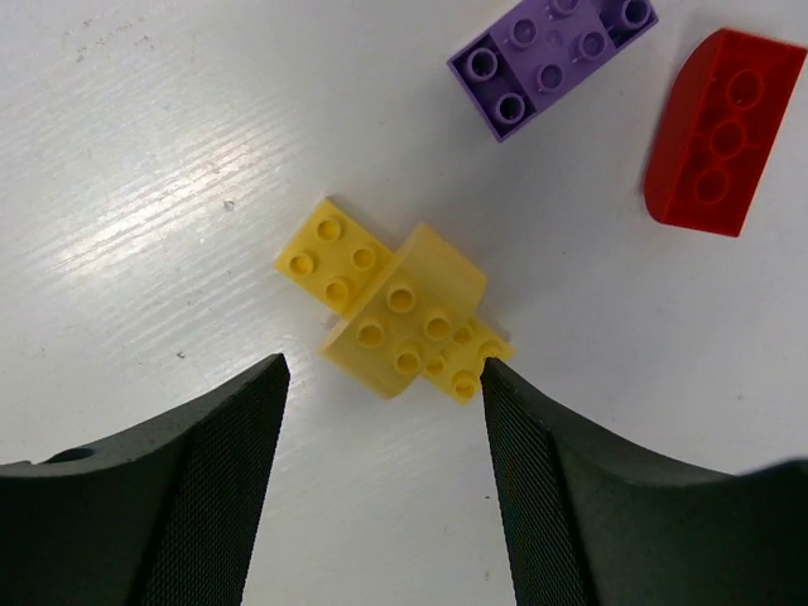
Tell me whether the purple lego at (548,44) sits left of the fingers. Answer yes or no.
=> No.
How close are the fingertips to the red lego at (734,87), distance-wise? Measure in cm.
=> From the end effector fingertips to the red lego at (734,87) it is 14.8 centimeters.
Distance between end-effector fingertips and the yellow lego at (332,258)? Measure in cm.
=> The separation between the fingertips and the yellow lego at (332,258) measures 4.7 centimeters.
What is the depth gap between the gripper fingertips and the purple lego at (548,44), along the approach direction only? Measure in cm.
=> In the pointing direction, the distance still to close between the jaws and the purple lego at (548,44) is 8.1 centimeters.
